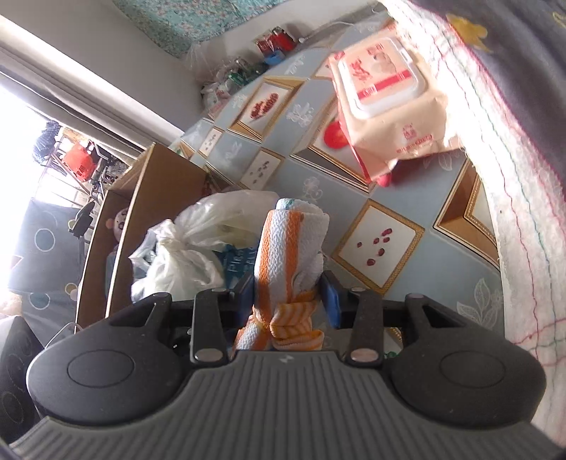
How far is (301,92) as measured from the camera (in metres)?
0.394

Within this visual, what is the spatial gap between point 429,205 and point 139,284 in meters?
0.315

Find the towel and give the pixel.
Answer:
(294, 241)

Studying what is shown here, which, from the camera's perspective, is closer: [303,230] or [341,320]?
[341,320]

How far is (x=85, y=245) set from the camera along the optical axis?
1.990 m

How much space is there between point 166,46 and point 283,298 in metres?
2.074

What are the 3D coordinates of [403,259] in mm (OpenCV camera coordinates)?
(98, 37, 208)

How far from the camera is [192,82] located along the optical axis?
5.615ft

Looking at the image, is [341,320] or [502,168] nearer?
[341,320]

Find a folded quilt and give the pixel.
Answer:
(524, 184)

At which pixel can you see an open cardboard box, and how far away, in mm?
(149,198), 372 mm

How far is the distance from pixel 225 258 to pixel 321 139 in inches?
7.40

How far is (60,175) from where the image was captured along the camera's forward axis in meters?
1.899

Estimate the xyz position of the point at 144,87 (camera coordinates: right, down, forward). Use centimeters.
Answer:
(-91.1, -81.4, 137.2)

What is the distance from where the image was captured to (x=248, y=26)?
1435mm

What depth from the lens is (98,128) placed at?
134.6cm

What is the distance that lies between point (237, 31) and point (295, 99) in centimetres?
154.8

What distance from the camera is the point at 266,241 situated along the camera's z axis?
0.124 metres

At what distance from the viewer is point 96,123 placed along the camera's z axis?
1.323 m

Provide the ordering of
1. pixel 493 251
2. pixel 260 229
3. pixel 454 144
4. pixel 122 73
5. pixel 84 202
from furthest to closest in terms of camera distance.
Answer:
pixel 84 202, pixel 122 73, pixel 260 229, pixel 454 144, pixel 493 251
